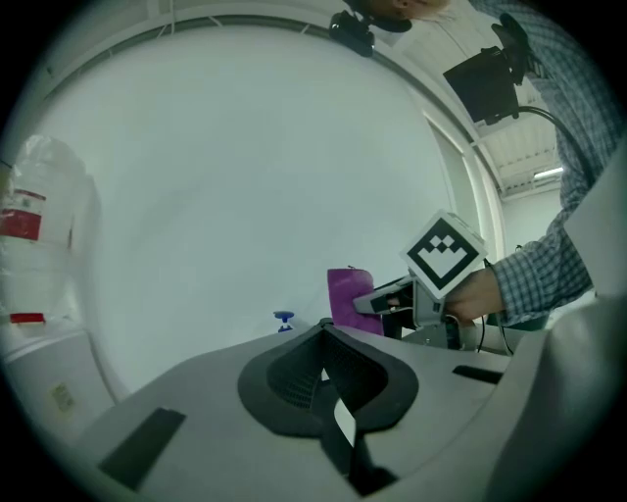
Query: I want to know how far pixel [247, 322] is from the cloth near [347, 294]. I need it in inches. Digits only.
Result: 8.7
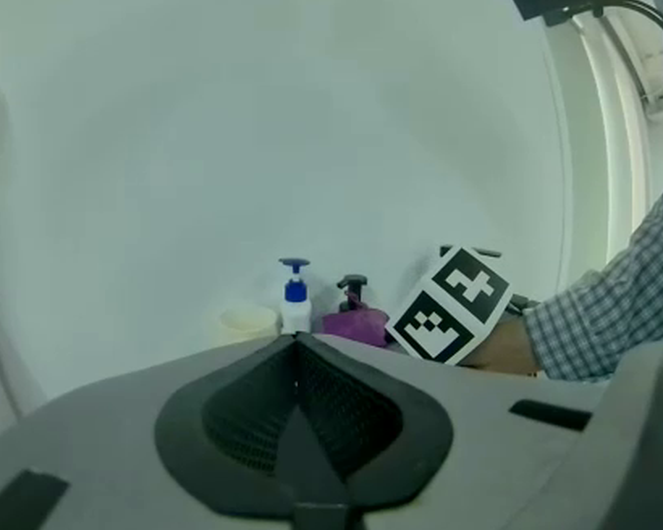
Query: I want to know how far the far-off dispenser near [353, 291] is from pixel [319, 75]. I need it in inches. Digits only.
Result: 14.1
